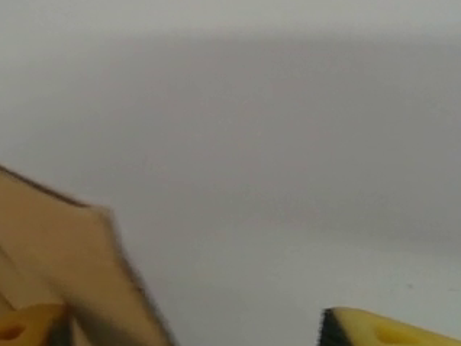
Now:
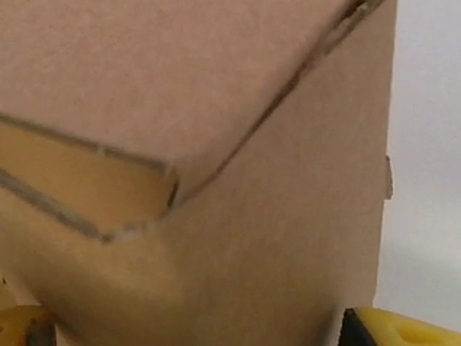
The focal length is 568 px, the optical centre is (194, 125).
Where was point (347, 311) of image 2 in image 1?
on the gripper
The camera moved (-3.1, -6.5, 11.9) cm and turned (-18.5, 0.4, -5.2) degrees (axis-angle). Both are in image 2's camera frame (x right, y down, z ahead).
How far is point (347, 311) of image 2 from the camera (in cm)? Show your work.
In image 1: it moves with the camera, so can't triangulate
Estimated depth: about 8.9 cm
